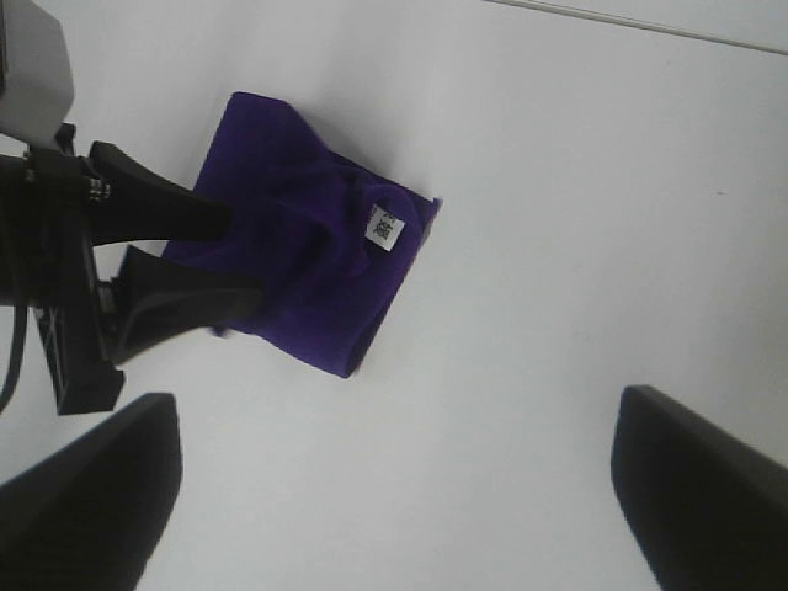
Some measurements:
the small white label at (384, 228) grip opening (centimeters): 2
